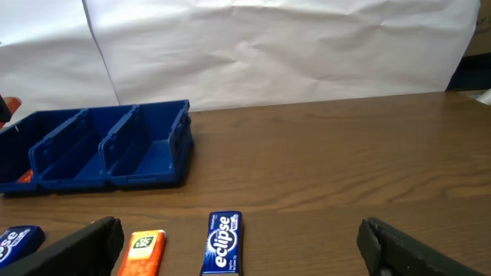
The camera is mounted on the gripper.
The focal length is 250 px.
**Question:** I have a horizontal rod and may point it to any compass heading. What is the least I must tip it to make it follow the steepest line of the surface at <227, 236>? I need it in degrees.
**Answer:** 3°

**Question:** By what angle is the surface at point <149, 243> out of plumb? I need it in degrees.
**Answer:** 88°

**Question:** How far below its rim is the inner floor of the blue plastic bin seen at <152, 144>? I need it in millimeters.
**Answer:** 78 millimeters

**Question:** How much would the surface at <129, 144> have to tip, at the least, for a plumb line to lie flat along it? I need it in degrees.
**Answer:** 4°

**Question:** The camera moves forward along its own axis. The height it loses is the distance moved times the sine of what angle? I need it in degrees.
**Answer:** 30°

